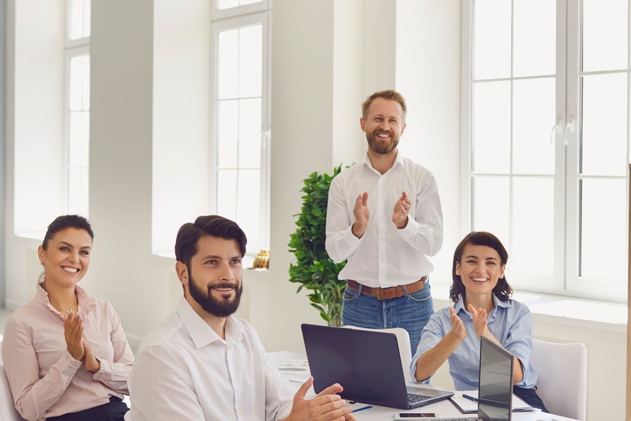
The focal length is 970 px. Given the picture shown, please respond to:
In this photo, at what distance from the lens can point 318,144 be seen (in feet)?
19.6

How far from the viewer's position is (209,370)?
2622 millimetres

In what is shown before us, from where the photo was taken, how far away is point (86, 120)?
1037 cm

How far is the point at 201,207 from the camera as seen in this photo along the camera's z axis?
8360 millimetres

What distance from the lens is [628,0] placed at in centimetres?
480

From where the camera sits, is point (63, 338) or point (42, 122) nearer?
point (63, 338)

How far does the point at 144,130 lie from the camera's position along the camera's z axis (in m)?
8.10

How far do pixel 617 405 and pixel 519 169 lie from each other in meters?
1.60

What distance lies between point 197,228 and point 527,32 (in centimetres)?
317

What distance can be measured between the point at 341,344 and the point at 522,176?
2721 mm

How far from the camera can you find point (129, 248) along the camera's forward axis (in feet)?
27.6

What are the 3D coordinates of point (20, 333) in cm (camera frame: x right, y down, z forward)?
(-91, 39, 313)

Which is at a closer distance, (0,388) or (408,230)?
(0,388)

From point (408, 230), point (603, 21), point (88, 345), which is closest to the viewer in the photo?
point (88, 345)

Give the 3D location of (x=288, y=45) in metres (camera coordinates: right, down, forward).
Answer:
(-0.16, -1.04, 6.24)

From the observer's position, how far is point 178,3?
8.09m

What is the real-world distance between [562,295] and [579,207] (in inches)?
19.4

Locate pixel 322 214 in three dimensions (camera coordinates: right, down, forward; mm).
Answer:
(39, 20, 5222)

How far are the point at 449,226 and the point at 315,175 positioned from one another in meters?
0.95

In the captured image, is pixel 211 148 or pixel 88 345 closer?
pixel 88 345

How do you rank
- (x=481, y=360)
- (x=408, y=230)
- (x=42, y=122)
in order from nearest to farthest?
1. (x=481, y=360)
2. (x=408, y=230)
3. (x=42, y=122)

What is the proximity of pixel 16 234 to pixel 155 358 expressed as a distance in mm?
8551

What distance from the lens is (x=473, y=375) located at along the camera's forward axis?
3.37 metres
